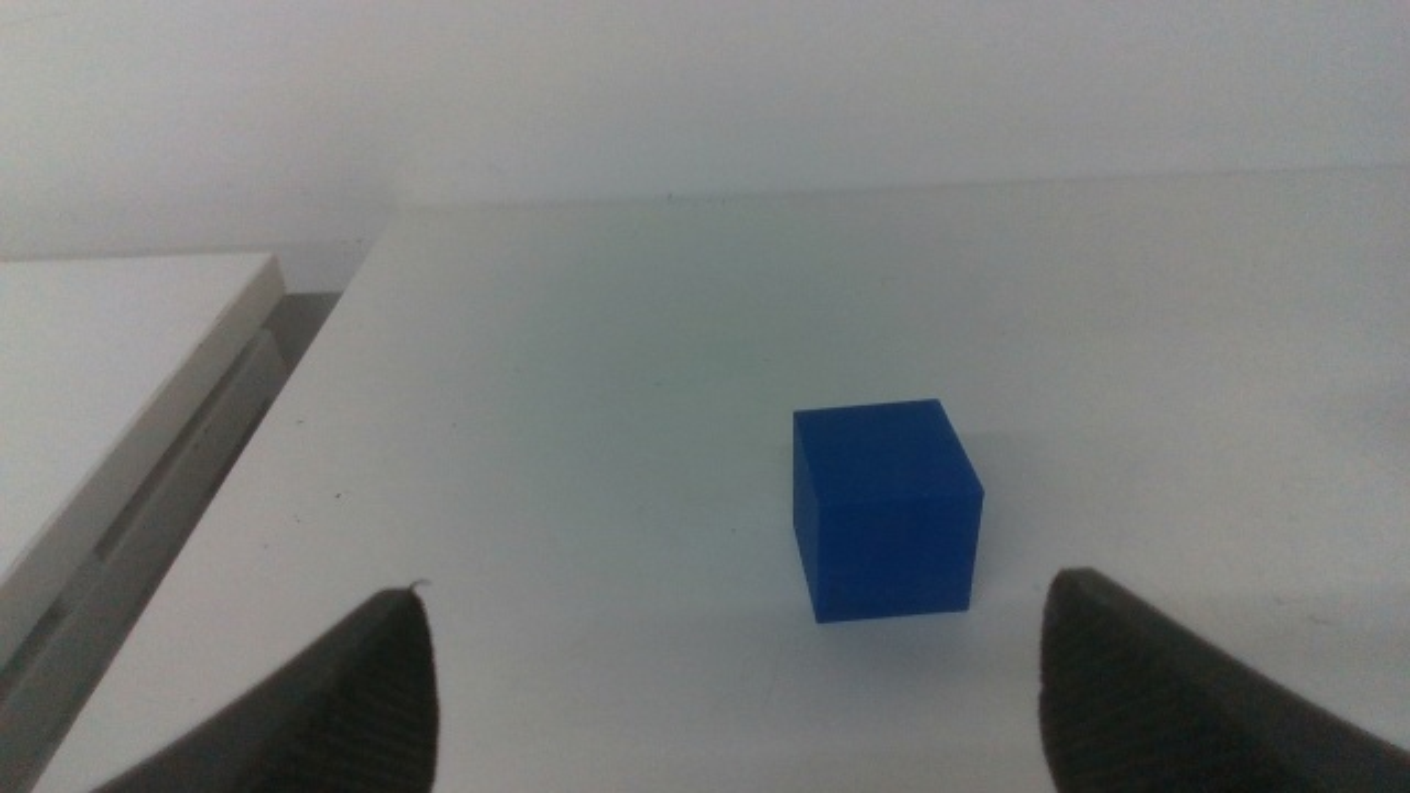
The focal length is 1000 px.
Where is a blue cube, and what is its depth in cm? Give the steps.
Position in the image: (884, 512)
Opposite edges: (880, 403), (897, 616)
Size in pixels = √((897 − 880)² + (616 − 403)²) = 214 px
Real size ≈ 6.8 cm
Depth = focal length × real size ÷ size in pixels = 1000 × 6.8 ÷ 214 = 31.8 cm
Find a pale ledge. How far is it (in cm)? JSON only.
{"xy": [111, 419], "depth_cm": 43.3}
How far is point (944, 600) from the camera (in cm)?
31.6
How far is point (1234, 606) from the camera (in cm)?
31.9
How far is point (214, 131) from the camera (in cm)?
59.5
